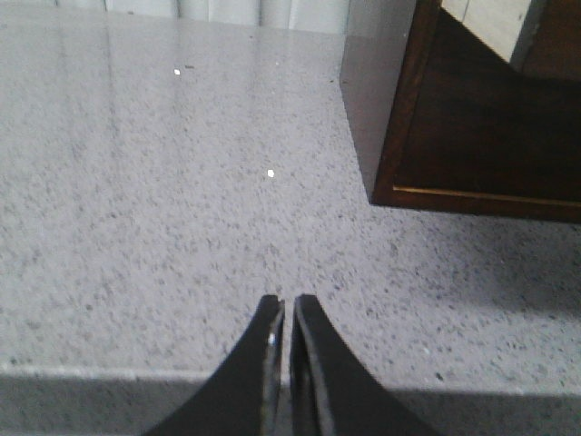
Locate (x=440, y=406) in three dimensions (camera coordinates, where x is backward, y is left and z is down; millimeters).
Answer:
(-167, -55, 76)

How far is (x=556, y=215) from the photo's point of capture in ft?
0.874

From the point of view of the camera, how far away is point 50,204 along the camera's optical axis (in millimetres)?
239

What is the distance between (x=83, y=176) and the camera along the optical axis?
0.267m

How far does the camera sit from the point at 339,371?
0.259 feet

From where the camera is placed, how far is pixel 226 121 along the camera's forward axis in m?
0.360

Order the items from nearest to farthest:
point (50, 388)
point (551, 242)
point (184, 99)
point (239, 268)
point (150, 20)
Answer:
point (50, 388), point (239, 268), point (551, 242), point (184, 99), point (150, 20)

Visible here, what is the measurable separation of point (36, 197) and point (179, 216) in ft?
0.255

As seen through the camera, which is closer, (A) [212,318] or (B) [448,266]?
(A) [212,318]

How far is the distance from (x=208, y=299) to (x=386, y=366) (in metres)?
0.077

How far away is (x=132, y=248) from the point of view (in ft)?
0.701

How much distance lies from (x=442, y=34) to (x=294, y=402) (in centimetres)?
18.3

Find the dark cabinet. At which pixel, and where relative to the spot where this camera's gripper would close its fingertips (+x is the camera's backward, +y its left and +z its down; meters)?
(473, 117), offset (-0.120, -0.096, -0.076)

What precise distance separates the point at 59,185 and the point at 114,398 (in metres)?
0.141

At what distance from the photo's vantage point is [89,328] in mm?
172

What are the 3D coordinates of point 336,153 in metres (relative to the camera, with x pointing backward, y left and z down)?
(-0.326, -0.033, -0.033)

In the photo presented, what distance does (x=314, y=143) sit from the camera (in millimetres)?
340

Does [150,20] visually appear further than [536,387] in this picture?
Yes
